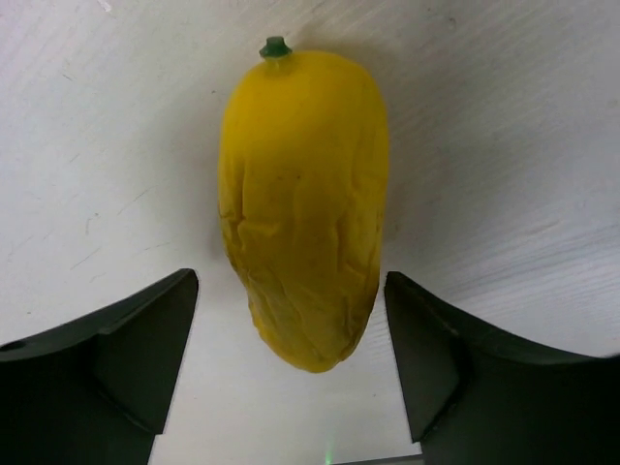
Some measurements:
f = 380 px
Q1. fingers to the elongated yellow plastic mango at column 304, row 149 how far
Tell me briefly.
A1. About 7.2 cm.

